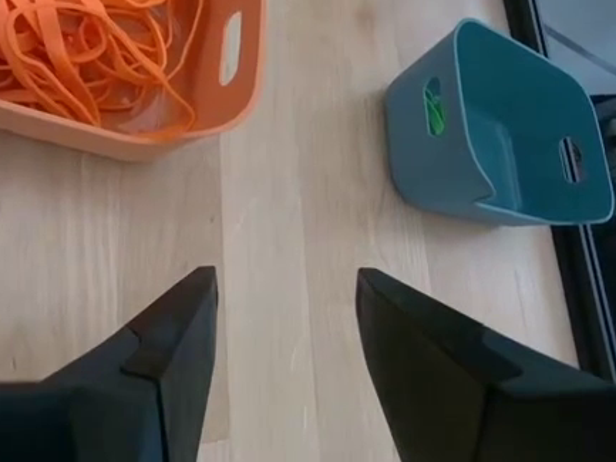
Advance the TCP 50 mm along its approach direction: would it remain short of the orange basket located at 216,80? yep
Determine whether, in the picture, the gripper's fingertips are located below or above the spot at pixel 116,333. The gripper's fingertips appear above the spot at pixel 116,333 in the picture.
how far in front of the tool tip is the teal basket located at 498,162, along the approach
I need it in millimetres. 235 mm from the fingertips.
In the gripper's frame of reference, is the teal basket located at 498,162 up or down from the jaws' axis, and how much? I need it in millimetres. In the gripper's own frame, the vertical correction needed to align with the teal basket located at 498,162 is 32 mm down.
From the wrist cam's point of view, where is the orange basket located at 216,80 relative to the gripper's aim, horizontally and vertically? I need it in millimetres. Move 21 mm left and 39 mm up to align with the orange basket located at 216,80.
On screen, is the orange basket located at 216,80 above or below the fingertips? The orange basket located at 216,80 appears above the fingertips in the image.
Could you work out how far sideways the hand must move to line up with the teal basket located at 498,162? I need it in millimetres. Should be 177 mm right.
